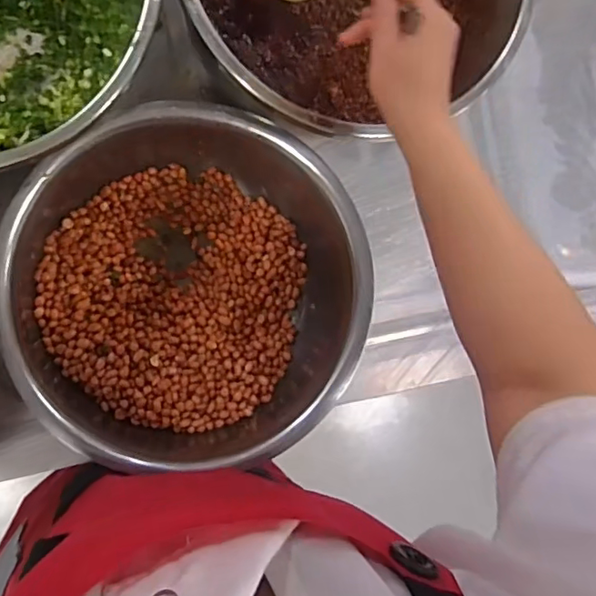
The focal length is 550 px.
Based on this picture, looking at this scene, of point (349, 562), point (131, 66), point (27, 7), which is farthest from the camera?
point (27, 7)

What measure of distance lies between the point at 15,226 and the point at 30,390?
0.153 meters

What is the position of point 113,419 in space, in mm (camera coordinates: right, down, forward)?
(-193, 124, 538)

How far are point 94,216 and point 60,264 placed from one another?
0.066 m

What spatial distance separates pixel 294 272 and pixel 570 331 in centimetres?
28.8

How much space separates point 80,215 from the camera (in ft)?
1.807

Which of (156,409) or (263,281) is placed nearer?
(156,409)

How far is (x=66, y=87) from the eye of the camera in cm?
55.8

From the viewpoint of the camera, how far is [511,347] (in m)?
0.410

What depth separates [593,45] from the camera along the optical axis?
0.779m

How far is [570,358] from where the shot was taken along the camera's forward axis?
15.36 inches

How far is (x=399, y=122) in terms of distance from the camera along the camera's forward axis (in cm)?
42.5

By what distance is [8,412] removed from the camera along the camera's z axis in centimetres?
55.5

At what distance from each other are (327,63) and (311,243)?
20.1 cm

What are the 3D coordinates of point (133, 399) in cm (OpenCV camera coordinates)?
(-17.0, 10.1, 53.3)

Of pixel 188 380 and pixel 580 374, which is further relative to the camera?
pixel 188 380

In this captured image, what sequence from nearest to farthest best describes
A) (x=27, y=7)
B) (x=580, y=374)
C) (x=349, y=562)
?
(x=349, y=562) < (x=580, y=374) < (x=27, y=7)

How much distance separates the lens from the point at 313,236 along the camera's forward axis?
66.9 centimetres

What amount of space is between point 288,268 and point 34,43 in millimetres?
374

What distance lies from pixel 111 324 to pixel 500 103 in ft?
1.739

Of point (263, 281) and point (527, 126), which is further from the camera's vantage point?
point (527, 126)

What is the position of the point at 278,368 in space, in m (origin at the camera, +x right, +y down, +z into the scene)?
(-0.028, 0.075, 0.602)

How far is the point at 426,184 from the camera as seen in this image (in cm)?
43.1
